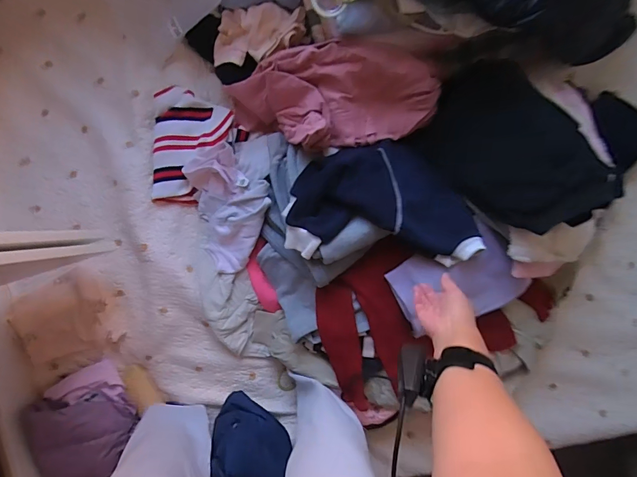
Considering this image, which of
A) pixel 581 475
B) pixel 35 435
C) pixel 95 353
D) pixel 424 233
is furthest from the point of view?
pixel 581 475

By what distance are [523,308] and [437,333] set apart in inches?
16.38

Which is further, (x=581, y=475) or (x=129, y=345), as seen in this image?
(x=581, y=475)

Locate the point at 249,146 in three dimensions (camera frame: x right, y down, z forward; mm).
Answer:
(-165, -217, 909)

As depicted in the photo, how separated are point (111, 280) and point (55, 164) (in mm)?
318

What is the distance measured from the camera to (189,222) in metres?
0.925

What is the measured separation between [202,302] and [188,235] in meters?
0.165

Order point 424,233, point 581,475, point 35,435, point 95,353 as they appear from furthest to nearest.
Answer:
1. point 581,475
2. point 95,353
3. point 35,435
4. point 424,233

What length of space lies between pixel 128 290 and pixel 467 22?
0.926 metres

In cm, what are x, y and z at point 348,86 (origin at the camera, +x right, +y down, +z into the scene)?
(5.7, -30.1, 77.4)

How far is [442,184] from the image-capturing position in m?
0.756

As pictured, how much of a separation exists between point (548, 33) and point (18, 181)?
3.898 ft

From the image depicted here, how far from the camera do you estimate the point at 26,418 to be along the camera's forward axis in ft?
2.766

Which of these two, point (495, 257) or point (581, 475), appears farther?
point (581, 475)

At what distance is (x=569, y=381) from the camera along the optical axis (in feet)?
3.087

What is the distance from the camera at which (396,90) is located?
77.3cm

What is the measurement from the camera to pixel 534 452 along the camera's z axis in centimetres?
32.6

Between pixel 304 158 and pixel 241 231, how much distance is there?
21.6 cm

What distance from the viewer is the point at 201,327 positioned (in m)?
0.938

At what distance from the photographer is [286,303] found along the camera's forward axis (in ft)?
2.867

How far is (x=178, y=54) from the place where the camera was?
91.3 cm

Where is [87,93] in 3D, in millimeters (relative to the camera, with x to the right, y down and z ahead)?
(-567, -355, 920)
